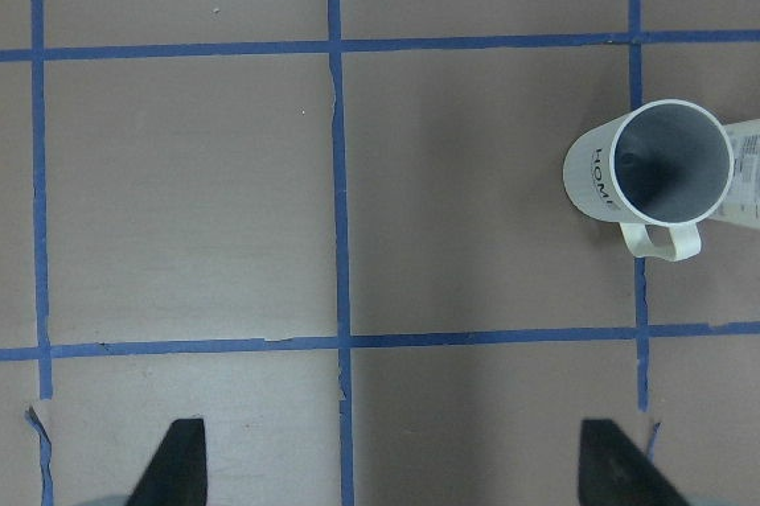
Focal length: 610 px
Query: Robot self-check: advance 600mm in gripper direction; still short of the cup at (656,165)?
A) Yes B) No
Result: B
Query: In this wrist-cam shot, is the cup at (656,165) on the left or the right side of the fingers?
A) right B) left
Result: A
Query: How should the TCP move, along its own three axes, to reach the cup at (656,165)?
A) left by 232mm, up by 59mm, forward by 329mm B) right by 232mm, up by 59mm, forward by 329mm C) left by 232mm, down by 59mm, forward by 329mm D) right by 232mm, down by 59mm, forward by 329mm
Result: B
